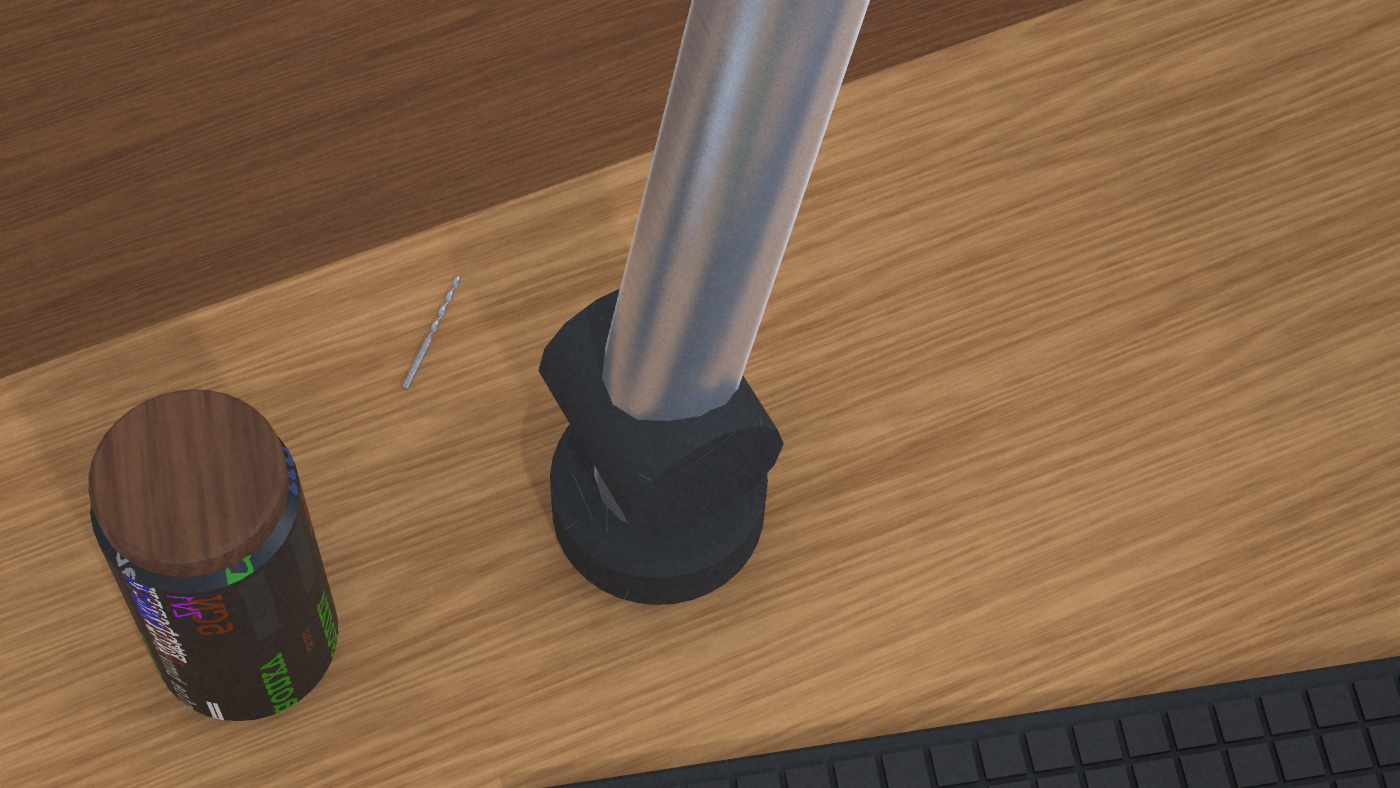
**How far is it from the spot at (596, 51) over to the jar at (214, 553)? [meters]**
Around 1.480 meters

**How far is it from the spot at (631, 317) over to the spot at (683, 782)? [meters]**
Around 0.194 meters

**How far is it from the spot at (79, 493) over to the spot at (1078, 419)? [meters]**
Around 0.419 meters

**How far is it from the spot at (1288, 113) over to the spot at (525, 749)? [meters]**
Around 0.458 meters

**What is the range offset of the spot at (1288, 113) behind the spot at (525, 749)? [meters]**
Around 0.155 meters

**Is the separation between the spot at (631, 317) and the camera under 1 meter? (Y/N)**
Y

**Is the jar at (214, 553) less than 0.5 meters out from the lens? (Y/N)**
N

